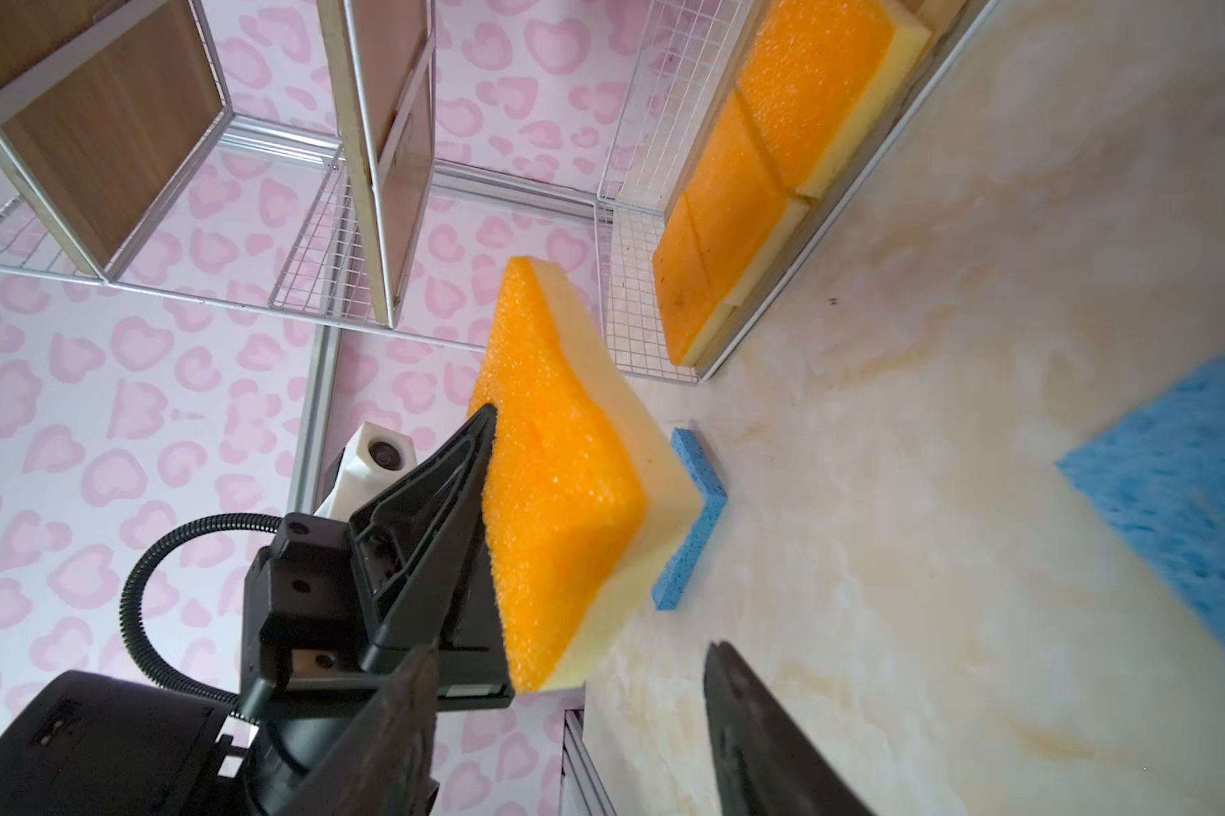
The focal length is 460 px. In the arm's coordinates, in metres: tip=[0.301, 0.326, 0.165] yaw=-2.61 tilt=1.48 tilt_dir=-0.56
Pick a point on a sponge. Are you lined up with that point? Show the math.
Sponge: at (591, 496)
Spot straight below the gripper: (1139, 683)
Offset right in the image ≈ 0.024 m (as if seen from straight overhead; perspective puts the point's pixel left of the landing spot)
Offset up in the image ≈ 0.027 m
Image right, in the arm's axes = (cos(yaw), sin(yaw)) = (cos(-2.61), sin(-2.61)) = (-0.862, -0.507)
Image up, in the arm's axes = (-sin(yaw), cos(yaw)) = (0.507, -0.862)
Move = offset right × image right + offset up × image up = 0.024 × (-0.862, -0.507) + 0.027 × (0.507, -0.862) = (-0.007, -0.035) m
Goal = tip + move = (0.301, 0.326) + (-0.007, -0.035) = (0.294, 0.291) m
Distance to move = √((-0.007)² + (-0.035)²) = 0.036 m
Lined up (within 0.02 m)? 0.036 ≥ 0.02, so no
